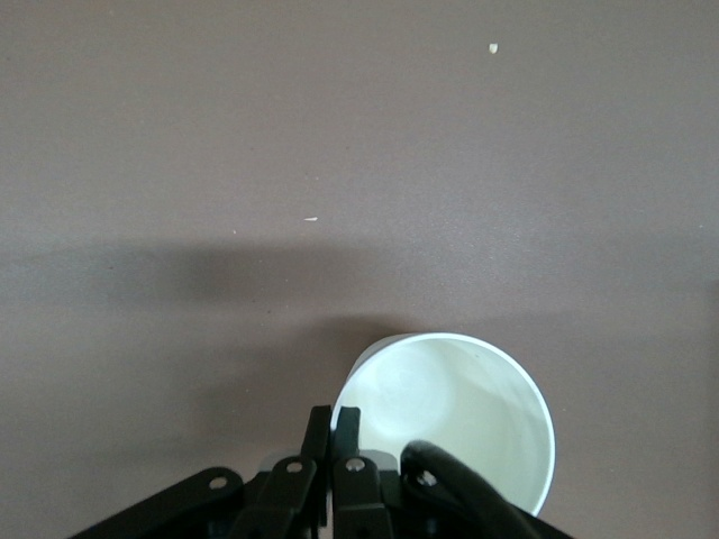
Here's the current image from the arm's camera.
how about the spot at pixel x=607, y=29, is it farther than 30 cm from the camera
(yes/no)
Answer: No.
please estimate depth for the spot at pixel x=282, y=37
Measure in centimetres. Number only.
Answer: 21.5
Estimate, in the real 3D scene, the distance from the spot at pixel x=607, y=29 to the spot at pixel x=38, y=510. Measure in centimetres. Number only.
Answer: 37.7
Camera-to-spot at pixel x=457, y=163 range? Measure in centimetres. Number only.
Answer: 21.9
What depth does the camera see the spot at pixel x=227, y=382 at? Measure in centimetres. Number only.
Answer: 21.8
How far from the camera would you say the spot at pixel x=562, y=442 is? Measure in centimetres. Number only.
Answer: 22.3
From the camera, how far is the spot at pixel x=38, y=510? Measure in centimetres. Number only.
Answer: 21.7
